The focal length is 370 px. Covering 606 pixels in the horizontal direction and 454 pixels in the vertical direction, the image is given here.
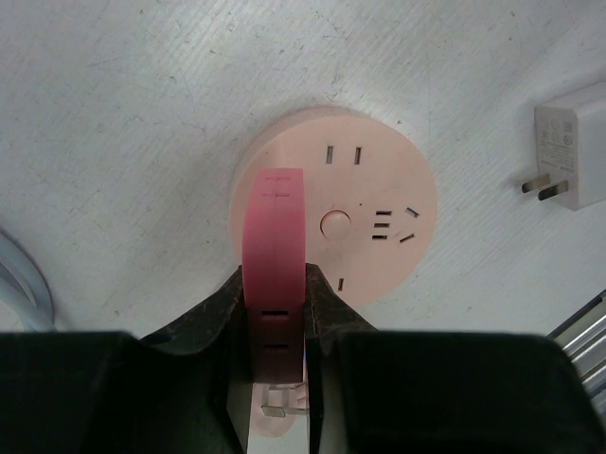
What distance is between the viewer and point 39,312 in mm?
187

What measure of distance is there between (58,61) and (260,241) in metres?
0.136

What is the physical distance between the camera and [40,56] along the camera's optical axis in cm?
15.7

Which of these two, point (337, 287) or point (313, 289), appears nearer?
point (313, 289)

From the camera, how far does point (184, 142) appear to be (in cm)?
17.9

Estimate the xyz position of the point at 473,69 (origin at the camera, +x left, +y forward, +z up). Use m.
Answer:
(-0.088, 0.182, 0.080)

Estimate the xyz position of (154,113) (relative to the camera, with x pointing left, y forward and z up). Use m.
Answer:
(0.066, 0.172, 0.055)

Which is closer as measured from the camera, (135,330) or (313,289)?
(313,289)

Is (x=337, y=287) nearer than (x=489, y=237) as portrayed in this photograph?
Yes

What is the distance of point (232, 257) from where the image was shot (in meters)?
0.207

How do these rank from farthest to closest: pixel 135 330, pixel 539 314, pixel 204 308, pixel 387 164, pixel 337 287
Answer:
pixel 539 314 > pixel 135 330 > pixel 337 287 > pixel 387 164 > pixel 204 308

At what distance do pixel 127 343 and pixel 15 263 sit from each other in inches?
7.73

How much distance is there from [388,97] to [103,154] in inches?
5.54

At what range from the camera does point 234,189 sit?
0.162m

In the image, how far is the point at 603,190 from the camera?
18.7cm

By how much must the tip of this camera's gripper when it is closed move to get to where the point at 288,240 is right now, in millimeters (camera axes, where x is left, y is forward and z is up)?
(-3, -53, 14)

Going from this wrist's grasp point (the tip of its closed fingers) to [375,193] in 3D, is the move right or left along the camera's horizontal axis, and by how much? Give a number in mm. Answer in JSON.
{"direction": "right", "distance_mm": 42}

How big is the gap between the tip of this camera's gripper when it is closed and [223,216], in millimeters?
62

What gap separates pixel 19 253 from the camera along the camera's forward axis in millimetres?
186

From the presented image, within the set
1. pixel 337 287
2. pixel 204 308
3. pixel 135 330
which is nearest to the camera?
pixel 204 308

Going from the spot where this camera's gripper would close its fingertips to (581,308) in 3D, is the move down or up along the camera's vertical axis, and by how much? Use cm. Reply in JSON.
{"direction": "down", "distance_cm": 3.9}

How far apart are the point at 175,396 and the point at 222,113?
15.5 centimetres

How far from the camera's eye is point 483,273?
23.4cm

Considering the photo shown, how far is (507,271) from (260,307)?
20.0cm

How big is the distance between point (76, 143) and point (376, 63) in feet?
0.480

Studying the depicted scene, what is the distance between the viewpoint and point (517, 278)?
0.239 metres

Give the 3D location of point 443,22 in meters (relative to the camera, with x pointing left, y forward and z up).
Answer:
(-0.069, 0.172, 0.097)
